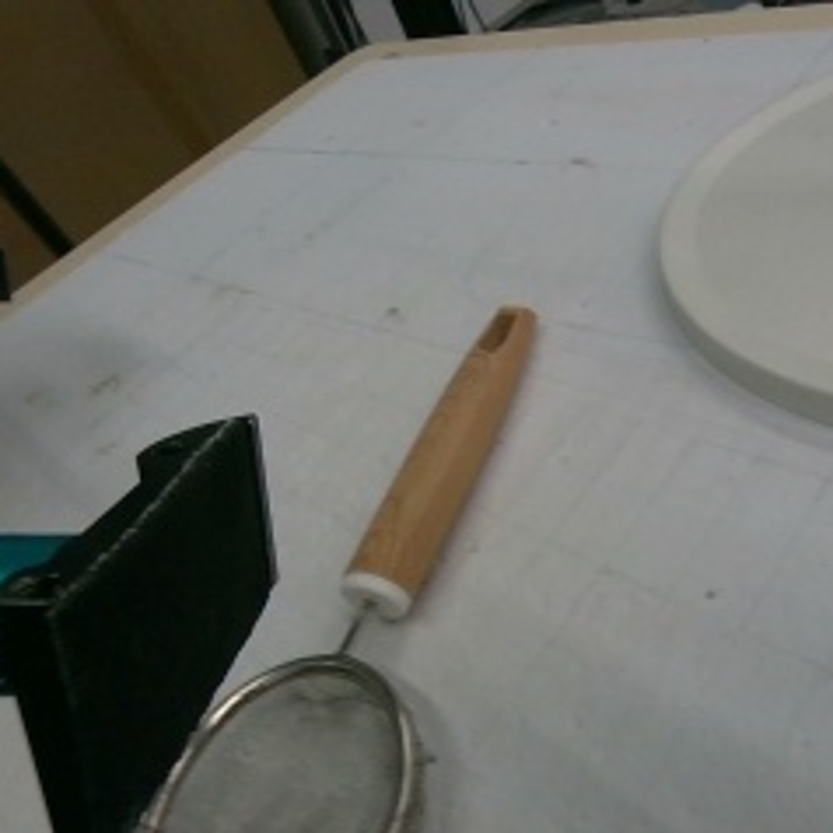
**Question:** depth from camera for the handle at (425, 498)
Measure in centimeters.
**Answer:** 21.4

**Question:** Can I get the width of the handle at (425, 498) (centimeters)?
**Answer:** 2.1

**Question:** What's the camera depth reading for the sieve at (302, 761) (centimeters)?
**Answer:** 18.7

